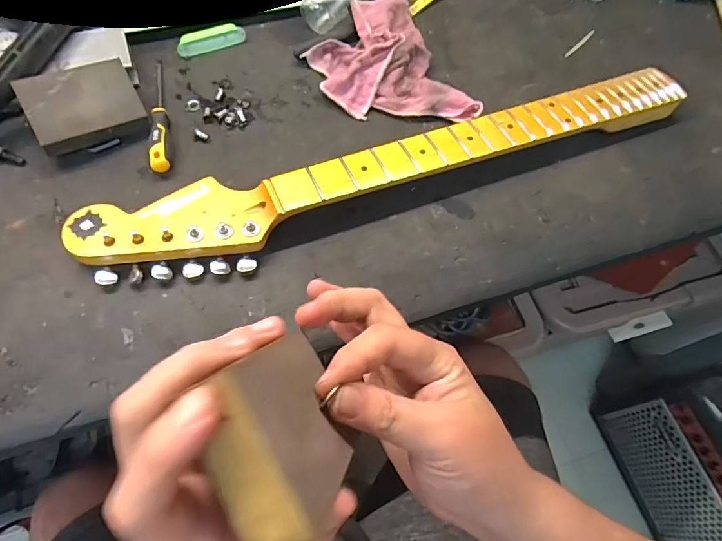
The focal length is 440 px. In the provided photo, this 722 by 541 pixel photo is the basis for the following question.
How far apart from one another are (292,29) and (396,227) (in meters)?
0.305

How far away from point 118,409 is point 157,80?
0.428m

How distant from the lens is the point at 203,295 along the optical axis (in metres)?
0.370

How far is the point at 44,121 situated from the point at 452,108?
1.348 ft

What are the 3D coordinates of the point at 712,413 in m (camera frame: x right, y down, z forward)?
(0.680, 0.280, 0.912)

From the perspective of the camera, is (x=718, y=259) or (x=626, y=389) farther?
(x=626, y=389)

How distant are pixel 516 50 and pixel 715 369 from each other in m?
0.806

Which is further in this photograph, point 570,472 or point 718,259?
point 570,472

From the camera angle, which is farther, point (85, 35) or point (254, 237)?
point (85, 35)

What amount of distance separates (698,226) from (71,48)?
67.3 cm

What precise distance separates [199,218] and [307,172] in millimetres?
106

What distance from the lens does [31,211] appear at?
386 mm

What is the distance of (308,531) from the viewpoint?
15.4 cm

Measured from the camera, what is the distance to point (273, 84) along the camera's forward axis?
0.495 metres

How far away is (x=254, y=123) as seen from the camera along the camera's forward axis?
0.463m

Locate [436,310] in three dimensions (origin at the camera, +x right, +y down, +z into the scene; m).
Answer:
(0.065, 0.036, 0.395)

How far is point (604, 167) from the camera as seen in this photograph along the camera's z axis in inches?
19.16

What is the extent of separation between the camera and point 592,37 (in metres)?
0.583

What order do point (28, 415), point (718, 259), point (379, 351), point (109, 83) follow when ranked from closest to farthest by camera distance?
point (379, 351) < point (28, 415) < point (109, 83) < point (718, 259)

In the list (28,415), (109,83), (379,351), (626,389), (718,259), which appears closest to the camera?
(379,351)

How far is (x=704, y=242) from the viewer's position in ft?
2.933

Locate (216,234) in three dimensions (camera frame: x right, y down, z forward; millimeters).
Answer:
(-125, -31, 368)

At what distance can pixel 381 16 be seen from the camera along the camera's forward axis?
0.512 meters
